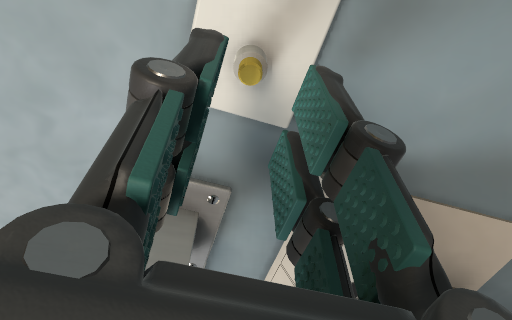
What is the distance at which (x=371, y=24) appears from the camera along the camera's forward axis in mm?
190

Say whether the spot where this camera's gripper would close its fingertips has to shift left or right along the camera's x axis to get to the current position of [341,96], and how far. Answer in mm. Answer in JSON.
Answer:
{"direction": "right", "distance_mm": 29}

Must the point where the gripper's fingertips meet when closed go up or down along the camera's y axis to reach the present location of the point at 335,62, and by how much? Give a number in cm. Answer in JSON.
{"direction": "up", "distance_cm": 4.5}

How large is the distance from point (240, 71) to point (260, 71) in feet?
0.033

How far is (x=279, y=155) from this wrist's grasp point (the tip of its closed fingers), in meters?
0.022

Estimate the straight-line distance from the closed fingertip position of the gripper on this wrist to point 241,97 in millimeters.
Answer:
81

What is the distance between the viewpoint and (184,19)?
0.188 metres

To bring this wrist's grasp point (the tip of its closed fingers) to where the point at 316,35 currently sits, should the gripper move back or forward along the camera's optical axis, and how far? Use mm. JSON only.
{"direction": "forward", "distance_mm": 56}

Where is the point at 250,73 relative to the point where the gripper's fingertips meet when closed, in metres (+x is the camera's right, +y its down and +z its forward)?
(-0.001, -0.032, 0.046)

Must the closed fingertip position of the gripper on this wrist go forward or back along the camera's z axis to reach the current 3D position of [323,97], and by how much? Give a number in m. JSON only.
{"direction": "back", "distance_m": 0.018}

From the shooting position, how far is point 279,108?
0.209 m

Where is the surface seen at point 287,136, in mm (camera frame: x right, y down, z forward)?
(13, -10, 144)

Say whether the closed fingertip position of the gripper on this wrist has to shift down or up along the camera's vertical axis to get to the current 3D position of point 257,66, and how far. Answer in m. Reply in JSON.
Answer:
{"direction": "up", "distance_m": 0.035}

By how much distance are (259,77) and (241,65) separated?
0.036 ft

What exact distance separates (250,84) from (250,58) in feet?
0.043

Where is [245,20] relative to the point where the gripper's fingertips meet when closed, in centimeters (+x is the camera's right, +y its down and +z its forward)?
(-0.3, -6.1, 5.2)

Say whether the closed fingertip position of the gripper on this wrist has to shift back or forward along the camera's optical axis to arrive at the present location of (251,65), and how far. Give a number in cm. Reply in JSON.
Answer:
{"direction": "forward", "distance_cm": 4.4}

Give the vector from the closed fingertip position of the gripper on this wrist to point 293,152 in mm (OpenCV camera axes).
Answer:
(17, 9, 6)

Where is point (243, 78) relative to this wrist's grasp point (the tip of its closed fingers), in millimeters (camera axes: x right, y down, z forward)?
(-4, -30, 48)

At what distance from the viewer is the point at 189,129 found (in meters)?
0.097
